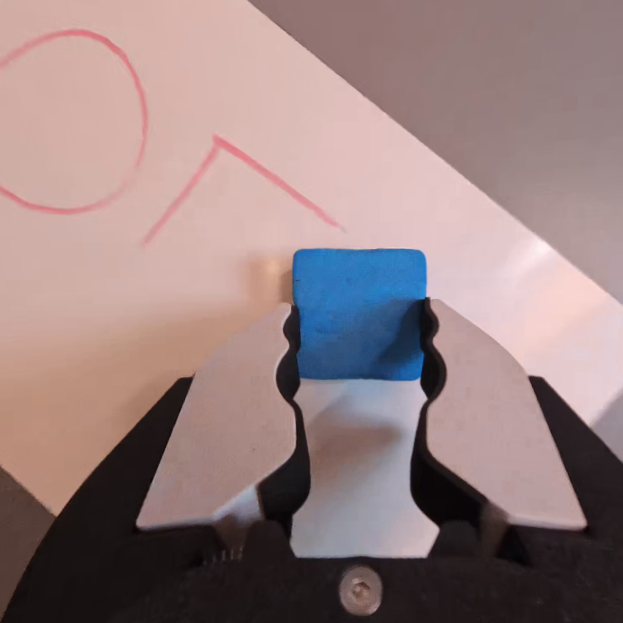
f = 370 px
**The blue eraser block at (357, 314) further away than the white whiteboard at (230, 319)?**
No

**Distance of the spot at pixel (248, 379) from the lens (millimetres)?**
94

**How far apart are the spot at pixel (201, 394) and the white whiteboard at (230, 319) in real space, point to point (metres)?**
0.081

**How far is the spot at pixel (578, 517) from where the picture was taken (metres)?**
0.054

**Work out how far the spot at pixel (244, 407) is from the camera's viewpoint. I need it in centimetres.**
8.5

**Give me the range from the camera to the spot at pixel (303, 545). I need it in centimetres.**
16.0

